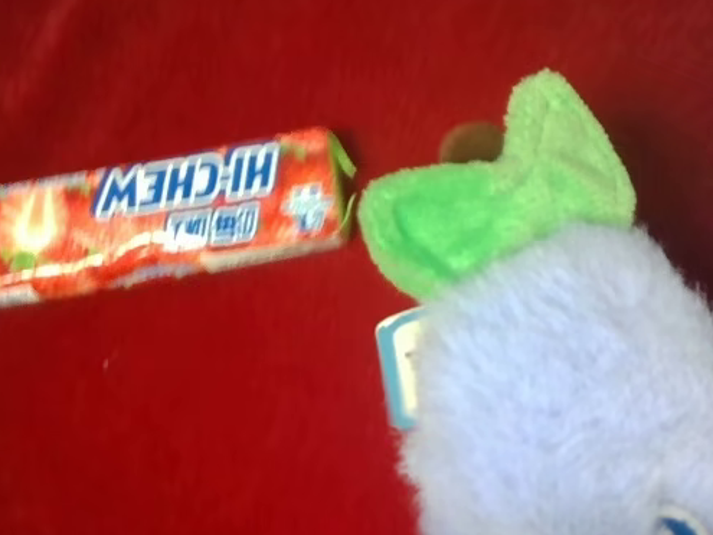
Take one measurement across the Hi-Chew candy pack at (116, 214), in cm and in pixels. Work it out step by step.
Real size ≈ 3.2 cm
Edge pixels: (108, 169), (129, 286)
Size in pixels = sqrt((129 - 108)^2 + (286 - 169)^2) = 119 px
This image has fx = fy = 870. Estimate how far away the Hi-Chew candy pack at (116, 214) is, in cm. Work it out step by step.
Depth = focal length * real size / size in pixels = 870 * 3.2 / 119 = 23.4 cm
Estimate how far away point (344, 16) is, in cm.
25.7
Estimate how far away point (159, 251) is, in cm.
23.4
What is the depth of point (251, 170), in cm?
23.3
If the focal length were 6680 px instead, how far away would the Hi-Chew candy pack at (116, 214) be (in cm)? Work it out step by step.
Depth = focal length * real size / size in pixels = 6680 * 3.2 / 119 = 179.6 cm
